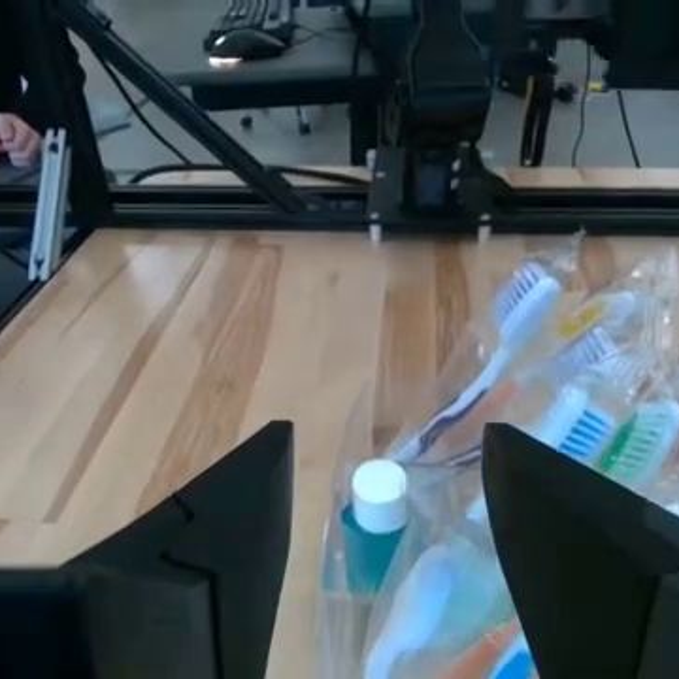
The distance from the fingertips to the toothbrush at x=529, y=293 is 12.3 centimeters.
As shown by the wrist cam, the gripper reaches the white cap at x=378, y=480 in aim by moving down.
The distance between the lens and the white cap at x=378, y=480 is 24.5 centimeters.
